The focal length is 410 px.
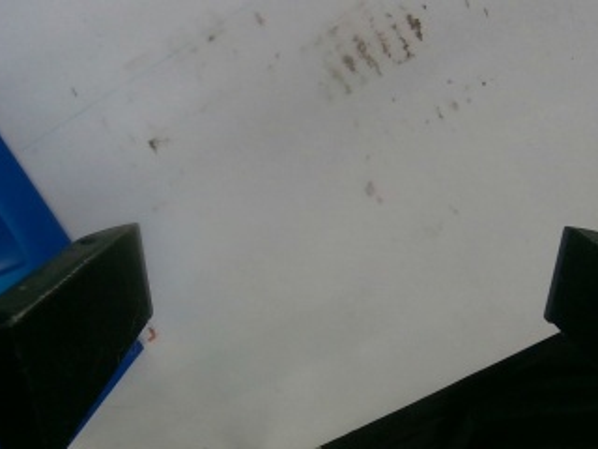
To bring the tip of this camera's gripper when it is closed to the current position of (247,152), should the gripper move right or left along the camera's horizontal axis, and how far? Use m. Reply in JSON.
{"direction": "left", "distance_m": 0.046}

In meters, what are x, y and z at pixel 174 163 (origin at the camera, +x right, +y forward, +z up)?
(-0.081, 0.266, 0.040)

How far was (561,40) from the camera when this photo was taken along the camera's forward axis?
0.806ft

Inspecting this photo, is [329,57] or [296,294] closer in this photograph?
[329,57]

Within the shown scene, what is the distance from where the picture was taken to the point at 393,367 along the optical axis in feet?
0.98

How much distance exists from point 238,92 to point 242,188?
0.199 ft

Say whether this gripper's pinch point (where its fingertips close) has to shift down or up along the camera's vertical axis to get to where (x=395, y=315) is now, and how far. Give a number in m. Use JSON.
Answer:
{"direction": "down", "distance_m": 0.058}

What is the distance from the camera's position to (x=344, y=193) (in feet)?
0.88

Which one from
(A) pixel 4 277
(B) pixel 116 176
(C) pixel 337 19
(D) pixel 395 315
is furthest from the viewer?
(D) pixel 395 315

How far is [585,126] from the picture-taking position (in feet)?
0.84

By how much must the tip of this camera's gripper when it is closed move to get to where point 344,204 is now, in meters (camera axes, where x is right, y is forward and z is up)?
(0.018, 0.159, 0.020)

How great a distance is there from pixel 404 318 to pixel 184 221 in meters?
0.17

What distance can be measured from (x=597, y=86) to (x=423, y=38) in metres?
0.12

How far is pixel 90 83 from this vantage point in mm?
255

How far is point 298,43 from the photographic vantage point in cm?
24.8

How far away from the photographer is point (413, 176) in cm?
26.6

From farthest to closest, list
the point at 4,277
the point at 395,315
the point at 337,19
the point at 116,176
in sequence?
the point at 395,315, the point at 116,176, the point at 337,19, the point at 4,277

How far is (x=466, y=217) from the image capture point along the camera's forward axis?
0.893 feet

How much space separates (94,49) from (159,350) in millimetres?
207

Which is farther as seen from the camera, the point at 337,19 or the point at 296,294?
the point at 296,294

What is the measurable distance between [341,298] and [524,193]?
0.469 feet

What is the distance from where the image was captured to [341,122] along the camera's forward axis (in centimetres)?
25.9

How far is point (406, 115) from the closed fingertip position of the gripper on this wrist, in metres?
0.17

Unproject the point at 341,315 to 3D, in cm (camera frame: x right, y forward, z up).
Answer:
(3.0, 28.9, -6.5)

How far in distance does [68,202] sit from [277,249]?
0.14 metres

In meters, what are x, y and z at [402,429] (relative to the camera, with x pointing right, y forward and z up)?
(0.113, 0.436, -0.222)

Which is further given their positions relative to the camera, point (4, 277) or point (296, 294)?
point (296, 294)
